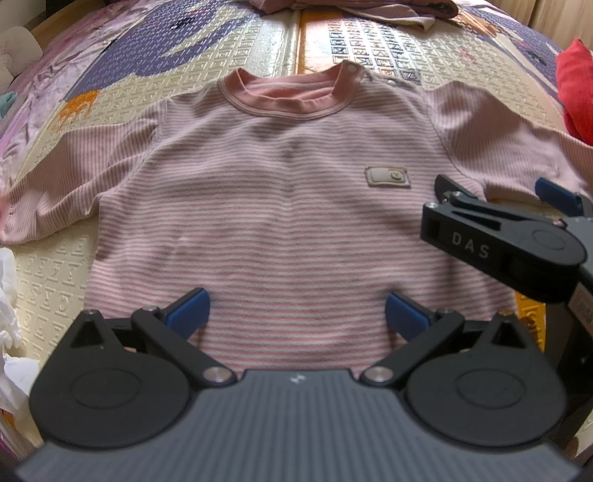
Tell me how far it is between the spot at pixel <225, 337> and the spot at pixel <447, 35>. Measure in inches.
The distance separating the spot at pixel <225, 337> and the spot at pixel <447, 35> is roughly 19.5 in.
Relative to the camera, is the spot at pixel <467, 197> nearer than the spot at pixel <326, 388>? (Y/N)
N
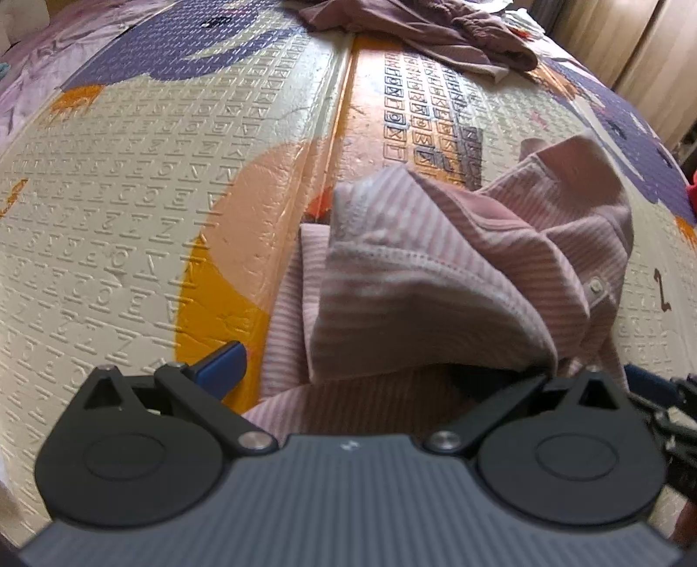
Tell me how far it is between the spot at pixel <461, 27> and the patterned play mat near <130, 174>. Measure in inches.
The distance separating the spot at pixel <461, 27> and the patterned play mat near <130, 174> is roughly 19.7 in.
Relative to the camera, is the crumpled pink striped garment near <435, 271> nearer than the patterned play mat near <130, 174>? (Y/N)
Y
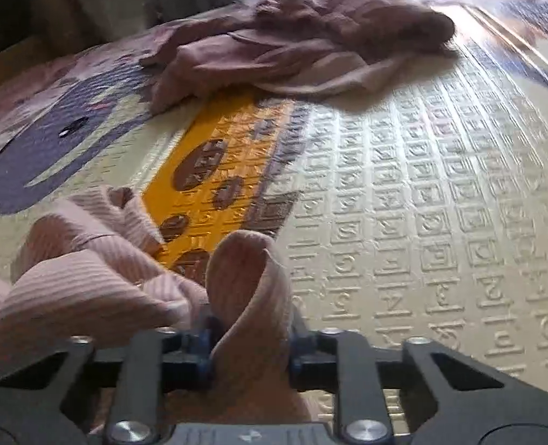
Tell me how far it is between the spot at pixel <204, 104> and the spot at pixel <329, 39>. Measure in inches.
The distance separating the spot at pixel <204, 104> and the spot at pixel <329, 39> is roughly 6.5 in.
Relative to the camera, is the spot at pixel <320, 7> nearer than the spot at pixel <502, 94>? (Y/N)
N
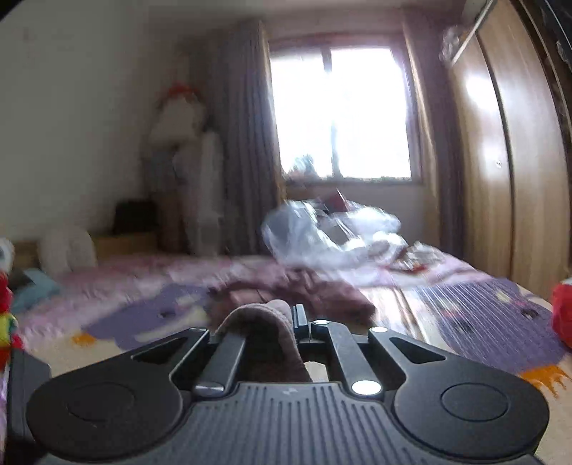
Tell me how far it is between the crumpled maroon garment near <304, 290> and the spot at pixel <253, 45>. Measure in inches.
The distance separating the crumpled maroon garment near <304, 290> and the spot at pixel <253, 45> is roughly 86.4 in.
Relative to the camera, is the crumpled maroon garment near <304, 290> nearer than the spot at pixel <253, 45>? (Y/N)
Y
